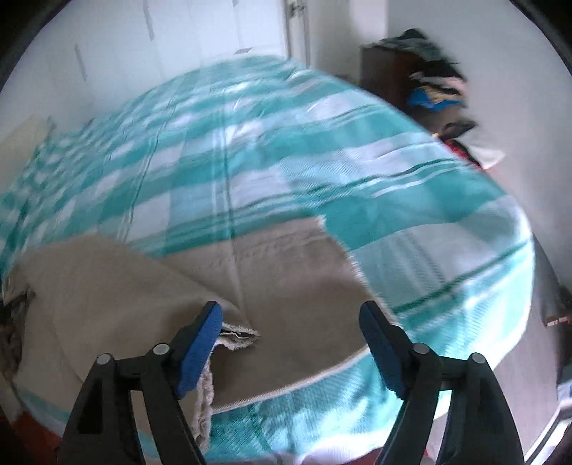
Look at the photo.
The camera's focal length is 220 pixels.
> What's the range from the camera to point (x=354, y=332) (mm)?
139 mm
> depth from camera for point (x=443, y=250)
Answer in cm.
18.1 cm
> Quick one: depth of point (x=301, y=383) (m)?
0.121 m
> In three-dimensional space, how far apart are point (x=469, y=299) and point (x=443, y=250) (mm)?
58 mm
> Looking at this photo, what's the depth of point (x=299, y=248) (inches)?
8.1 in
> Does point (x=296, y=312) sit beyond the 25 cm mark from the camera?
no
